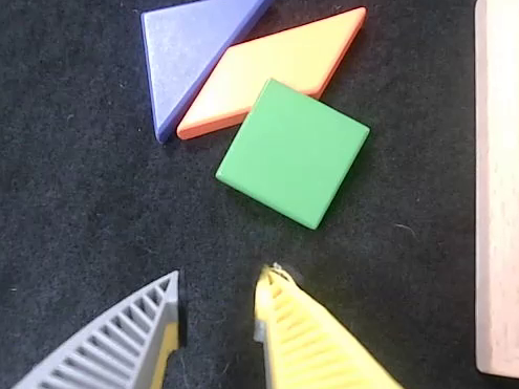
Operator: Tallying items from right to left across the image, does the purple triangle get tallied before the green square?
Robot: no
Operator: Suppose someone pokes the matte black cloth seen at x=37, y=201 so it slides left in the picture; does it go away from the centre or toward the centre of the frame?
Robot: away from the centre
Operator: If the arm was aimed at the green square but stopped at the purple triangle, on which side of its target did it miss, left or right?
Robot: left
